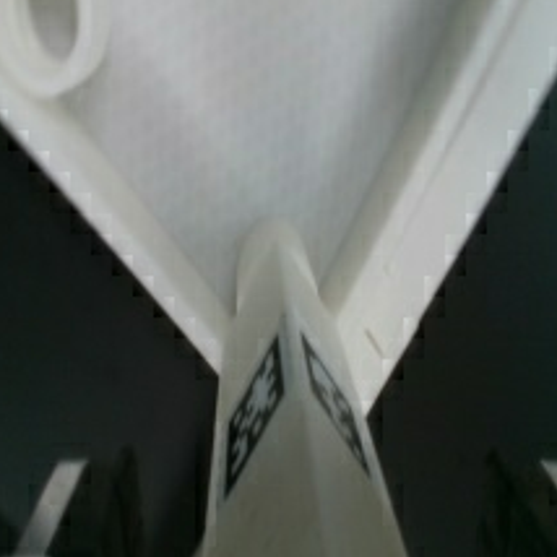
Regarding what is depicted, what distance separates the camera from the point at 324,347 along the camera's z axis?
0.101m

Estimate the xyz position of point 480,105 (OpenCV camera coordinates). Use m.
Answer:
(0.076, -0.037, 0.154)

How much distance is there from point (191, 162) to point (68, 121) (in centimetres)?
4.6

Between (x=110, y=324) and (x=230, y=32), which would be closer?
(x=230, y=32)

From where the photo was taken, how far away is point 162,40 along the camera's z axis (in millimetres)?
162

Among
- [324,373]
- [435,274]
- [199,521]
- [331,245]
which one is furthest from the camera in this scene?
[199,521]

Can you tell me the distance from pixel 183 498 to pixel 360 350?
10.0 centimetres

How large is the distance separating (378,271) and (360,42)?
0.054m

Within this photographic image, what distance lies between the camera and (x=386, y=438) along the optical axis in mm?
211

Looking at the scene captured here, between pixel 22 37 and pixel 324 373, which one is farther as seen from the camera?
pixel 22 37

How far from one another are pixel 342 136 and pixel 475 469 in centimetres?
12.9

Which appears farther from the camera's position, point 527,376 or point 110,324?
point 527,376

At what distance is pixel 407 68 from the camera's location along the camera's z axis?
17.4cm

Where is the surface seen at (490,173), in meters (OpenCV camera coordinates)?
(0.082, -0.023, 0.159)

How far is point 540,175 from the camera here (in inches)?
7.58

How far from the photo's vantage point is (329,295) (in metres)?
0.177

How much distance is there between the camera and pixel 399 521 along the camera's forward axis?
222 mm

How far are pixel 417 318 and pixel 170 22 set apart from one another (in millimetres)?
119

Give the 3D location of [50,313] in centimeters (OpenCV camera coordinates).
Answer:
(-9.9, 0.9, 18.1)

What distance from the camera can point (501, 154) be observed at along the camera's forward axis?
15.8cm

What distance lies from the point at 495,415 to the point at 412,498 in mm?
50

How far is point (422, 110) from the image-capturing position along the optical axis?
0.543ft

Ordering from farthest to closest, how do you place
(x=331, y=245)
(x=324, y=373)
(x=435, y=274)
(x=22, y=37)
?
(x=331, y=245), (x=435, y=274), (x=22, y=37), (x=324, y=373)
